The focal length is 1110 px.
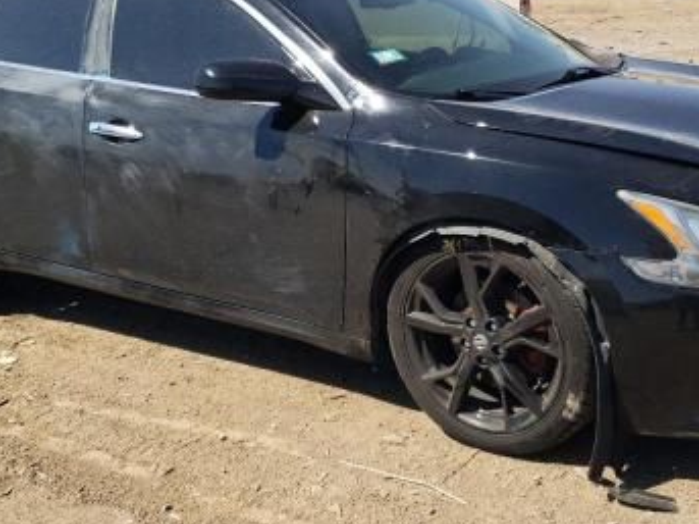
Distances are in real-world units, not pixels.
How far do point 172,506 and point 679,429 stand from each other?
1.52 meters

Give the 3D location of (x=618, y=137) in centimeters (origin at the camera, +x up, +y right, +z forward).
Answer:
(37, 80, 324)

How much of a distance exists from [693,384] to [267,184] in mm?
1539

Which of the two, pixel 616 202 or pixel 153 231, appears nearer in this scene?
pixel 616 202

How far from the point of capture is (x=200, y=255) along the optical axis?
400 cm

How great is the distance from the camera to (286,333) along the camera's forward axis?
12.7 feet

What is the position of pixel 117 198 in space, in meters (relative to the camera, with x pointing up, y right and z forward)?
(0.24, -0.87, 4.19)

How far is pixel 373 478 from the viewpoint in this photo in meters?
3.44

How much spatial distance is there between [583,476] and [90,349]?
2.24 m

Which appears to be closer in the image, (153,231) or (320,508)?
(320,508)

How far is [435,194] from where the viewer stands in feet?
11.0

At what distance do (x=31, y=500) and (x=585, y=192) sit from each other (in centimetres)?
193

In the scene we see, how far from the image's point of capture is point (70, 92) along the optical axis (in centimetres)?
432

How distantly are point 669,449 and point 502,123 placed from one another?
3.74ft

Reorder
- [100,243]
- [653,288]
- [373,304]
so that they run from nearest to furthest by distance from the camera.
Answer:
[653,288], [373,304], [100,243]

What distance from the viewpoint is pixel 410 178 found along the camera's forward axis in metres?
3.41

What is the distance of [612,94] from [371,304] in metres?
1.09

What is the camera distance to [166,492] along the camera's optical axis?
3.47 meters

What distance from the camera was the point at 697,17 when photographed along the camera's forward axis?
50.7 feet

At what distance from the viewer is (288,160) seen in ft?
12.1

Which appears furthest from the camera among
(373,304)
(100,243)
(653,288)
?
(100,243)

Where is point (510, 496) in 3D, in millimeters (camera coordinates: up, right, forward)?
(-689, 474, 3245)

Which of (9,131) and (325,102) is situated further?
(9,131)
